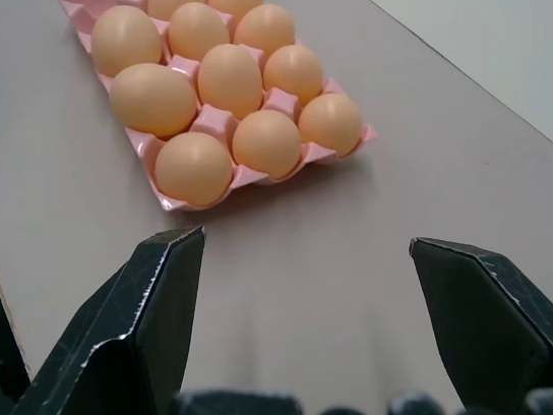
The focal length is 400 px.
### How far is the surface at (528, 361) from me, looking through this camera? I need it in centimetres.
~6.0 centimetres

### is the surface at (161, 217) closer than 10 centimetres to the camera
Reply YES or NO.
NO

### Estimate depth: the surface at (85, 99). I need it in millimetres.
~281 millimetres

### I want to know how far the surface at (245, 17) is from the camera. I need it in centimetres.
~29.1 centimetres

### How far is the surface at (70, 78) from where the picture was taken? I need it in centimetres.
~29.2 centimetres

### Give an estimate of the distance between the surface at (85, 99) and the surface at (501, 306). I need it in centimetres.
~28.9 centimetres

